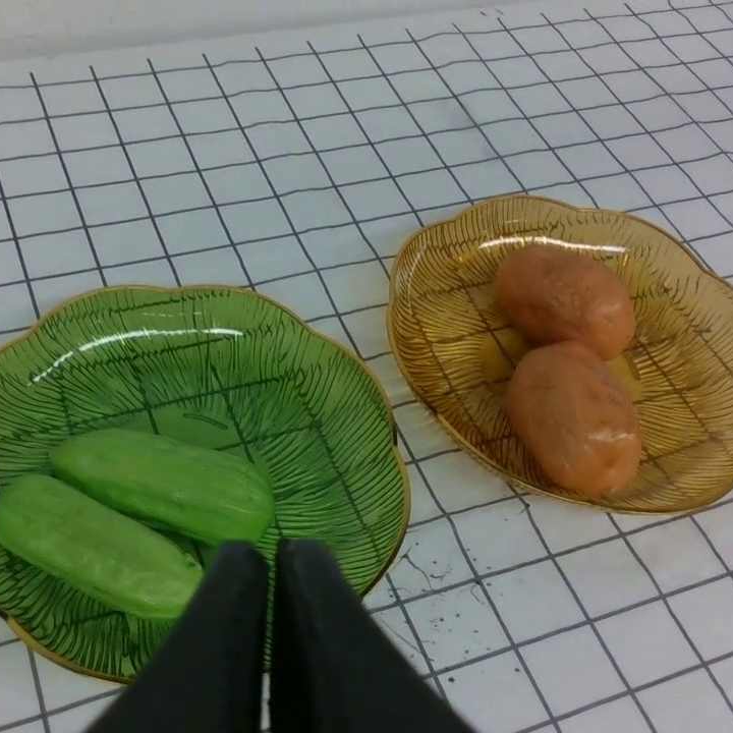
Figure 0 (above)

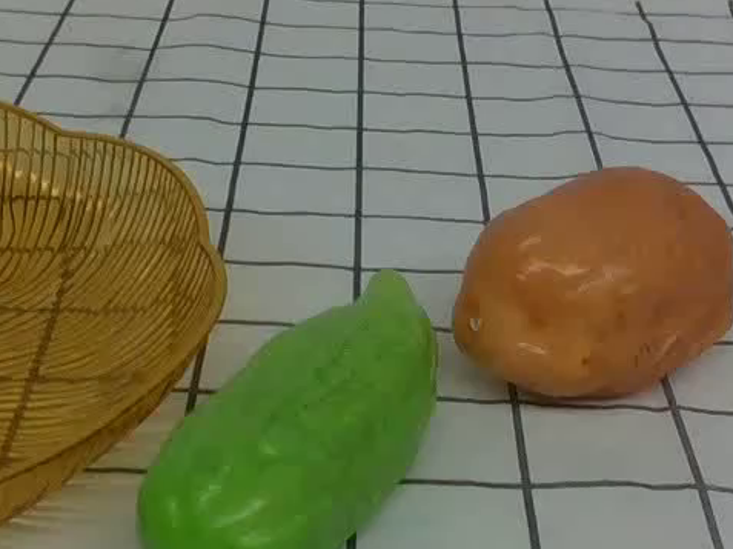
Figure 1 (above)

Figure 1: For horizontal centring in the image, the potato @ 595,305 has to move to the left.
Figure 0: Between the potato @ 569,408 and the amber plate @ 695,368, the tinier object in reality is the potato.
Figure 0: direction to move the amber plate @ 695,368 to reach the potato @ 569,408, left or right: left
